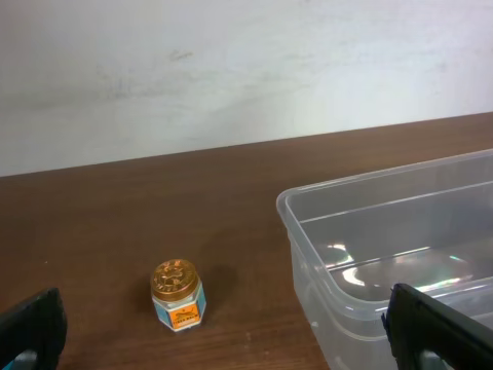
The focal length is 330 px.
* **the container @ (427, 225) L/R of the gripper:** right
* **the container @ (427, 225) forward distance from tips along the approach axis (centimetres):** 20.3
